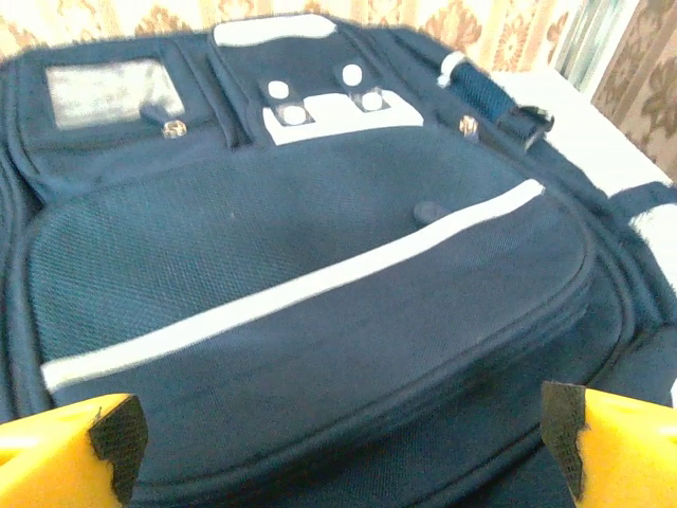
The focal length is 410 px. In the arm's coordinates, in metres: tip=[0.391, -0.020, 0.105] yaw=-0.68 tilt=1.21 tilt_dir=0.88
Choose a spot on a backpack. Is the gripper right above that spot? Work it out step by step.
Backpack: pixel (302, 235)
Going straight down, the gripper lands at: (345, 480)
Gap right in the picture ≈ -0.018 m
Gap up in the picture ≈ 0.095 m
Picture right, in the arm's axes = (cos(yaw), sin(yaw)) = (cos(-0.68), sin(-0.68)) = (0.778, -0.629)
Picture up, in the arm's axes = (-sin(yaw), cos(yaw)) = (0.629, 0.778)
Move = gap right · picture right + gap up · picture up = -0.018 · (0.778, -0.629) + 0.095 · (0.629, 0.778) = (0.046, 0.085) m
New position = tip + move = (0.391, -0.020) + (0.046, 0.085) = (0.437, 0.065) m
Distance to move = √(0.046² + 0.085²) = 0.097 m
Lined up (within 0.02 m)? 0.097 ≥ 0.02, so no
